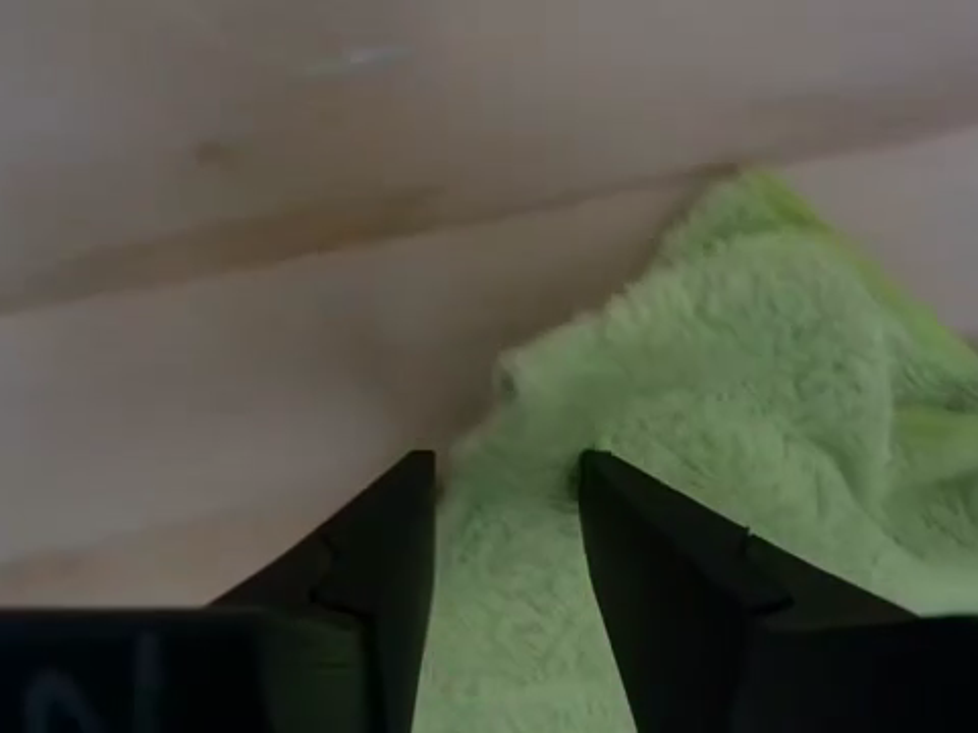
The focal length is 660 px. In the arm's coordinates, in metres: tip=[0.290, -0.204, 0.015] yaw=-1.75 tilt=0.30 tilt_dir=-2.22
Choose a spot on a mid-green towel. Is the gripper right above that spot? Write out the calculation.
Mid-green towel: pixel (763, 375)
Spot straight below the gripper: (498, 462)
Error right in the picture ≈ 0.050 m
Error up in the picture ≈ 0.011 m
Picture right, in the arm's axes = (cos(yaw), sin(yaw)) = (cos(-1.75), sin(-1.75)) = (-0.178, -0.984)
Picture up, in the arm's axes = (-sin(yaw), cos(yaw)) = (0.984, -0.178)
Move = error right × picture right + error up × picture up = 0.050 × (-0.178, -0.984) + 0.011 × (0.984, -0.178) = (0.002, -0.051) m
Goal = tip + move = (0.290, -0.204) + (0.002, -0.051) = (0.292, -0.255) m
Length of the move = √(0.002² + (-0.051)²) = 0.051 m
Lined up (within 0.02 m)? 0.051 ≥ 0.02, so no
